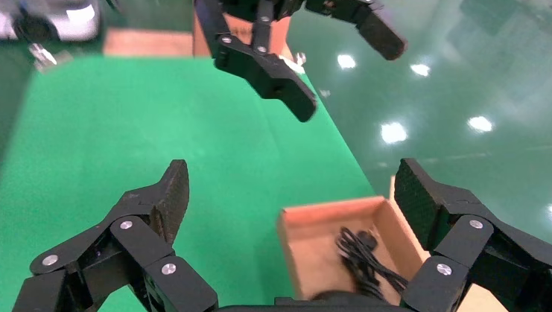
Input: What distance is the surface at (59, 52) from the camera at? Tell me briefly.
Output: The surface at (59, 52) is at a depth of 1.71 meters.
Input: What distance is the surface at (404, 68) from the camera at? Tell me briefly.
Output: The surface at (404, 68) is at a depth of 2.22 meters.
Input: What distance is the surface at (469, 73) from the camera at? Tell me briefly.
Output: The surface at (469, 73) is at a depth of 2.35 meters.
